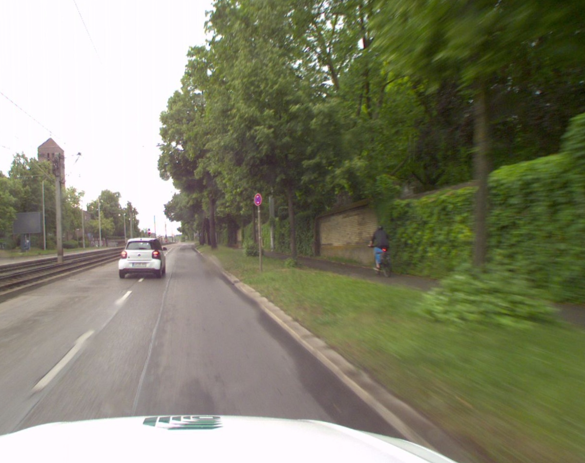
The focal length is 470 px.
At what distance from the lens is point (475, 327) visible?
6494mm

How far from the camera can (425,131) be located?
18.9 meters

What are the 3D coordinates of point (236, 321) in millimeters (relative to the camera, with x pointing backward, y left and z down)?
(-8542, 1085, 1604)

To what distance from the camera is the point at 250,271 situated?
1687 centimetres

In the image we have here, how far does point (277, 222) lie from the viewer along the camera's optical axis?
37.3 m

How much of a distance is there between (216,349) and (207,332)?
1.10m

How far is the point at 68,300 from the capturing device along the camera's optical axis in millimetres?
11252

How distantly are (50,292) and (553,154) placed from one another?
41.5 ft

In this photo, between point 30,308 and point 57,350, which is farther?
point 30,308

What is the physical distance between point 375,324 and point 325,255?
60.9 feet

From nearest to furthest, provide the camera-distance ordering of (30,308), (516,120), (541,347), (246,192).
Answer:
(541,347) < (30,308) < (516,120) < (246,192)

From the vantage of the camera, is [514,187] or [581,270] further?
[514,187]

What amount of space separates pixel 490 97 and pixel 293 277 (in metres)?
7.01

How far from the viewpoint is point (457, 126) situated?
19.2 meters

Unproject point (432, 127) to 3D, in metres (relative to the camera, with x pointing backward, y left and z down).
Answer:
(-19.71, -4.89, -3.84)

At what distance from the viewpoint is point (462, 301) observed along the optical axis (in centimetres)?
718

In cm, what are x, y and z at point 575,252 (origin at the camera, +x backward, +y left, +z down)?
(-1004, -483, 37)

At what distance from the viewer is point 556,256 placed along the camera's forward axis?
10.6 meters

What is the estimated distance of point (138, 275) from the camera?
18.1 meters

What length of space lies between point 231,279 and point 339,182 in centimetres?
475

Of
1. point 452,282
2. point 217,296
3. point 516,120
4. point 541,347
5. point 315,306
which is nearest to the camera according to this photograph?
point 541,347

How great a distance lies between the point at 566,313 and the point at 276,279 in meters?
6.84

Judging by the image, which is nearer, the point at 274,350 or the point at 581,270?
the point at 274,350
